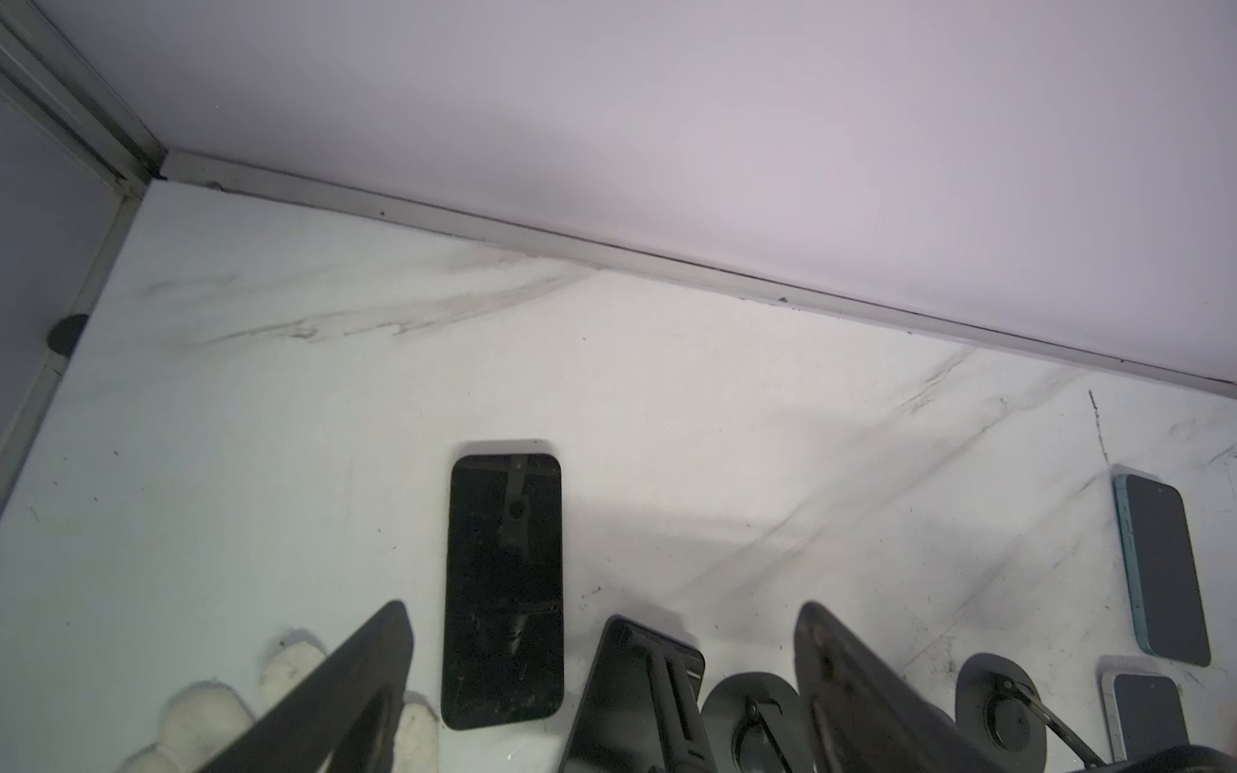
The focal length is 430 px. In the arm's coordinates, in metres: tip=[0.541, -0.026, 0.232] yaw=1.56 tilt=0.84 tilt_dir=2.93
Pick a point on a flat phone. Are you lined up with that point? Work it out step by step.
Flat phone: pixel (503, 592)
Going straight down, the gripper lands at: (541, 577)
Gap right in the picture ≈ -0.023 m
Gap up in the picture ≈ -0.008 m
Picture right, in the arm's axes = (cos(yaw), sin(yaw)) = (cos(1.56), sin(1.56)) = (0.011, 1.000)
Picture up, in the arm's axes = (-sin(yaw), cos(yaw)) = (-1.000, 0.011)
Move = gap right × picture right + gap up × picture up = -0.023 × (0.011, 1.000) + (-0.008) × (-1.000, 0.011) = (0.008, -0.023) m
Target = tip + move = (0.541, -0.026) + (0.008, -0.023) = (0.549, -0.049) m
Length of the move = √(0.008² + (-0.023)²) = 0.024 m
Lined up (within 0.02 m)? 0.024 ≥ 0.02, so no
